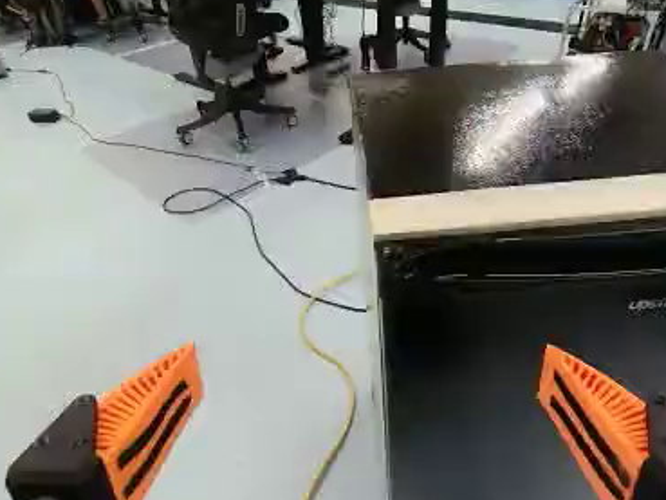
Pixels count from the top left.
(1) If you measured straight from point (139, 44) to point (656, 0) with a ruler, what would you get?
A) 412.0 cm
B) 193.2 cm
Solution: A
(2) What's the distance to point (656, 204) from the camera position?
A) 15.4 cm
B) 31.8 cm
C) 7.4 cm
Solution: B
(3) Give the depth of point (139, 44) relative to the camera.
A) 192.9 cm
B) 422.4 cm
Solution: B
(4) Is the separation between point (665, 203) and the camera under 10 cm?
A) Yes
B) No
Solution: B
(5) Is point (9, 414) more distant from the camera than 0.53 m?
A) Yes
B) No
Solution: A
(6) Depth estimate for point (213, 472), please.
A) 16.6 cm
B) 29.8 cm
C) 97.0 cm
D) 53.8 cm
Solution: C
